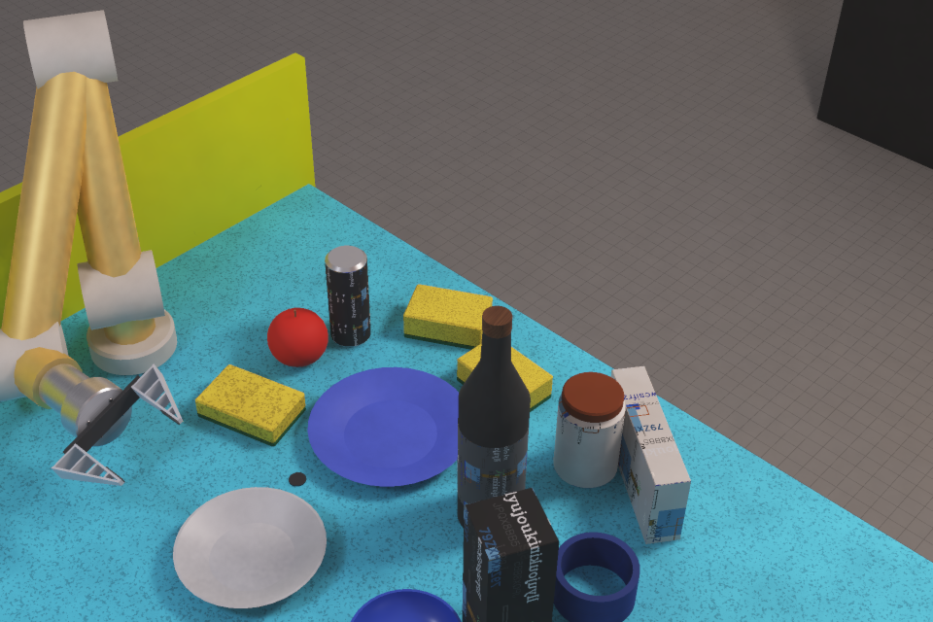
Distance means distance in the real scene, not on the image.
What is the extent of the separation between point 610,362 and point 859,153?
3.734 ft

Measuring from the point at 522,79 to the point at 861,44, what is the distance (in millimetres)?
965

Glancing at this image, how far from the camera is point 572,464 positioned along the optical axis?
1449mm

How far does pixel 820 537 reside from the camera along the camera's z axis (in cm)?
142.5

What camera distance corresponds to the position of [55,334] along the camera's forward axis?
1.48 meters

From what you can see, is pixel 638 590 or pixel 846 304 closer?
pixel 638 590

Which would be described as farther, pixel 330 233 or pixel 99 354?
pixel 330 233

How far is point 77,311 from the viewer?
170.0 cm

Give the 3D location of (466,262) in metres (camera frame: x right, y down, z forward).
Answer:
(0.001, -0.118, 3.092)

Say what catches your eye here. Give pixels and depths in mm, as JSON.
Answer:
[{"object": "plate", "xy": [386, 427], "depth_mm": 1541}, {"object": "bottle", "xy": [492, 419], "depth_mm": 1294}]

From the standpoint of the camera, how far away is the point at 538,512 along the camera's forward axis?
3.945ft

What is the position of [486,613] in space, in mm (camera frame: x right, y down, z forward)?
(19, 291, 1214)

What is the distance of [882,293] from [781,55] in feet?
3.70

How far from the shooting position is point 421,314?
5.395ft

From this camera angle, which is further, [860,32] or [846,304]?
[860,32]

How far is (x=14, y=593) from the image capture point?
4.446 feet

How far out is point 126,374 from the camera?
5.260 ft

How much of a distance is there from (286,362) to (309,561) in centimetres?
31.0
